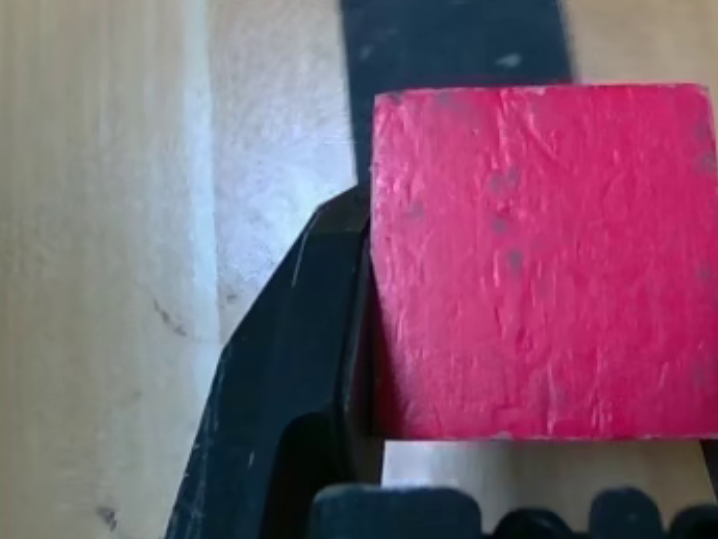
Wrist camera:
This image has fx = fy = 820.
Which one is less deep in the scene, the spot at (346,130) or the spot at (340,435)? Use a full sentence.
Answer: Checking the spot at (346,130) against the spot at (340,435), the one with less depth is the spot at (340,435).
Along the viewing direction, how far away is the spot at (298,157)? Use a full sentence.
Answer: The spot at (298,157) lies at roughly 17.3cm from the camera.
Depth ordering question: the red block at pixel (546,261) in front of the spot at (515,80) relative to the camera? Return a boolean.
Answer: true
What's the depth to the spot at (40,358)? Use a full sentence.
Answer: The distance between the lens and the spot at (40,358) is 17.9cm.
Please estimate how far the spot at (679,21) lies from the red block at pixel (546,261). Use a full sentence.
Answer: The actual distance between the spot at (679,21) and the red block at pixel (546,261) is close to 8.6cm.
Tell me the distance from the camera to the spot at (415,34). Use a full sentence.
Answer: From the viewpoint of this photo, the spot at (415,34) is 17.2cm away.
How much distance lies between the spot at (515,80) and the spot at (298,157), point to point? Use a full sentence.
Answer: Taking depth into account, the spot at (515,80) and the spot at (298,157) are 4.8cm apart.
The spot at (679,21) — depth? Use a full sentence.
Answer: Along the camera's viewing axis, the spot at (679,21) is 15.6cm out.
